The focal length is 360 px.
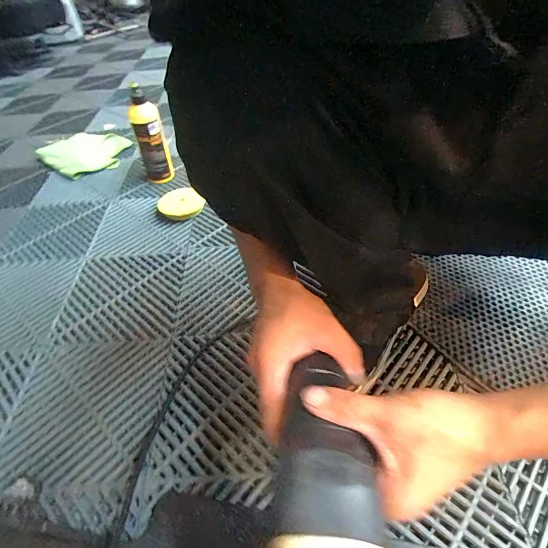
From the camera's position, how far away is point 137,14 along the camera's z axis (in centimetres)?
206.9

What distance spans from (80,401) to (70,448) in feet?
0.201

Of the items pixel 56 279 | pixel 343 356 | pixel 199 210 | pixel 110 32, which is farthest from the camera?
pixel 110 32

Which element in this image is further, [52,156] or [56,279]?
[52,156]

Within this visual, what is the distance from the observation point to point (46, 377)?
20.35 inches

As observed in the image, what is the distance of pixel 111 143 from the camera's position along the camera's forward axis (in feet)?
3.139

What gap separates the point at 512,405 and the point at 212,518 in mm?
320

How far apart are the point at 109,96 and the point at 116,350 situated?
1077mm

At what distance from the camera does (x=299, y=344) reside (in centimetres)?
32.0

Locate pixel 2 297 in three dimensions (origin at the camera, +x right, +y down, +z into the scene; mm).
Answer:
(-475, 41, 629)

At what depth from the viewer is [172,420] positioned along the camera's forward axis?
0.461 m

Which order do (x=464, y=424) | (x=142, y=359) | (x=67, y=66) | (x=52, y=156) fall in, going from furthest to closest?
(x=67, y=66)
(x=52, y=156)
(x=142, y=359)
(x=464, y=424)

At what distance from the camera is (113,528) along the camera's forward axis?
0.384 meters

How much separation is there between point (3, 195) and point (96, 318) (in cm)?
51.3

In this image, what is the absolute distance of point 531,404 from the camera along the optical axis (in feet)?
0.737

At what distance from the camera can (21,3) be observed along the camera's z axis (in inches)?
65.86

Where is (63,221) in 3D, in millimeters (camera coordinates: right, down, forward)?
(-446, -112, 761)

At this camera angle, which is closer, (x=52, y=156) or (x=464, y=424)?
(x=464, y=424)

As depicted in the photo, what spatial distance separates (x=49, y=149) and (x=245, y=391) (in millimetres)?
872

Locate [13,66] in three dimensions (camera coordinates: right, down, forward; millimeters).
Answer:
(-1127, -896, 1554)

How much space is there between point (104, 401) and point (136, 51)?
2.082 meters

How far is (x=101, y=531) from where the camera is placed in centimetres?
38.5

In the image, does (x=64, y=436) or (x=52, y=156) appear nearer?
(x=64, y=436)
